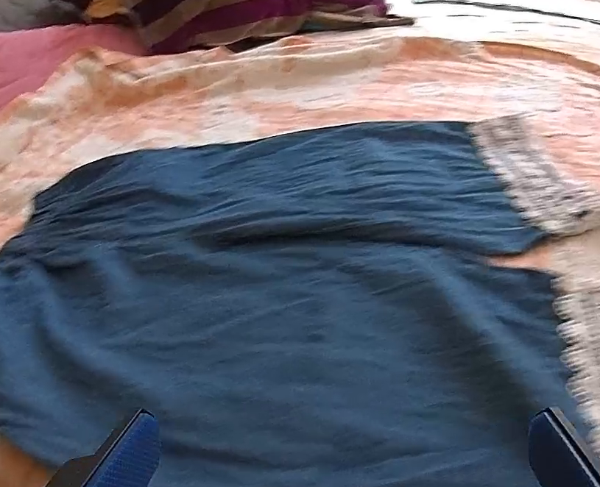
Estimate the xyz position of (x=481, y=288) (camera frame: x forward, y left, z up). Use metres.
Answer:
(0.247, -0.105, -0.025)

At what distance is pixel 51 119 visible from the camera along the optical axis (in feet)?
2.014

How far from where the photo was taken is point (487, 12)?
0.980 m

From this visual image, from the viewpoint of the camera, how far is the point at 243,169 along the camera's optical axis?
43.2 cm

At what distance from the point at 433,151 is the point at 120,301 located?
0.304 metres

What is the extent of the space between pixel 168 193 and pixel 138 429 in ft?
1.003

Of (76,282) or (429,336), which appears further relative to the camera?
(76,282)

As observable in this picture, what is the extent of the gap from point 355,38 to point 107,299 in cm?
69.8

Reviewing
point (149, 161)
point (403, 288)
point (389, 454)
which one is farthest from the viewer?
point (149, 161)

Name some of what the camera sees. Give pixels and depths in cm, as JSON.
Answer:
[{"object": "pants", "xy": [311, 352], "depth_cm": 22.7}]

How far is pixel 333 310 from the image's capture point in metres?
0.248

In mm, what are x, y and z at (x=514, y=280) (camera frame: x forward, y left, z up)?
(248, -127, -20)

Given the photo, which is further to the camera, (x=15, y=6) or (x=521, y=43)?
(x=15, y=6)

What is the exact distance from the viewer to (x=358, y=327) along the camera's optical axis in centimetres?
23.5

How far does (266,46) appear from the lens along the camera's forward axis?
73.3 cm

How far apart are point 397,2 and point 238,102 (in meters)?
0.795

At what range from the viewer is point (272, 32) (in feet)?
2.693

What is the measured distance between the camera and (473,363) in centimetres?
20.1
